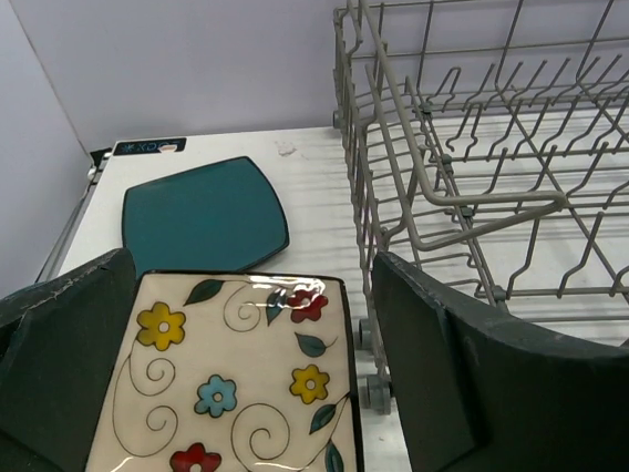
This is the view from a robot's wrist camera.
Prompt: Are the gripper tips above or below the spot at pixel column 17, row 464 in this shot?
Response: above

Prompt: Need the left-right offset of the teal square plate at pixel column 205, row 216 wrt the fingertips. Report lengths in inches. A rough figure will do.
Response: 3 in left

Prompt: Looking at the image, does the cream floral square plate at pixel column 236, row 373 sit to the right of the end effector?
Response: no

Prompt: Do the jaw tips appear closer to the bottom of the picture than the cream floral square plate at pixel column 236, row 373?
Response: no

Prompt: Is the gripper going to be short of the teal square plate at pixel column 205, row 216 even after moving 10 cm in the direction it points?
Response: yes

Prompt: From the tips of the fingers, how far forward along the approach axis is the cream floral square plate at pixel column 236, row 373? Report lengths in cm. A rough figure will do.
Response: 5 cm

